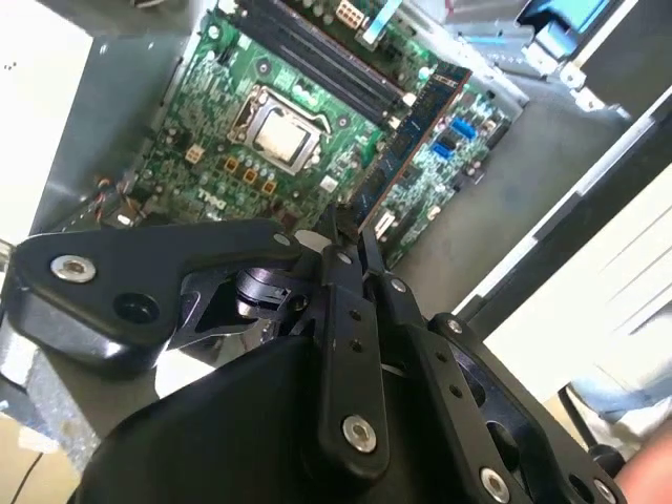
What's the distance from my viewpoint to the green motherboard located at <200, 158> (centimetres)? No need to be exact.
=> Approx. 36 centimetres
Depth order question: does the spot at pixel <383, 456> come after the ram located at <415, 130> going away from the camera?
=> No
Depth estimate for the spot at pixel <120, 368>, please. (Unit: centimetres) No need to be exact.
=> Approx. 6 centimetres
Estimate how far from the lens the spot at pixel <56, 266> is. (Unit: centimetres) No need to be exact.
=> Approx. 7 centimetres
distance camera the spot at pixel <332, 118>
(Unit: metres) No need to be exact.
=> Approx. 0.34 metres
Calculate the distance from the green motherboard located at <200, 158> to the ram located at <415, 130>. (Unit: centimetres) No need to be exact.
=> Approx. 26 centimetres
